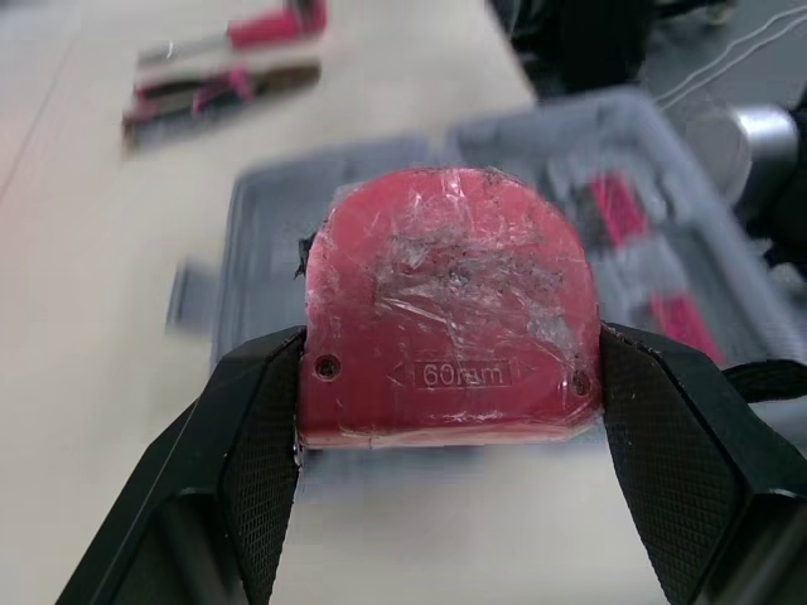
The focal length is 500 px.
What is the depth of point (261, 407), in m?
0.07
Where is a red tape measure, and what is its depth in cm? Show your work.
Pixel: (447, 310)
Opposite edges: (306, 309), (597, 304)
Span in the image = sqrt((597 - 306)^2 + (309 - 304)^2) = 291 px
Actual span ≈ 5.7 cm
Depth = focal length * actual span / span in the image = 500 * 5.7 / 291 = 9.8 cm
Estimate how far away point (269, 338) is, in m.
0.09
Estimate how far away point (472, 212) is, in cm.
10.3
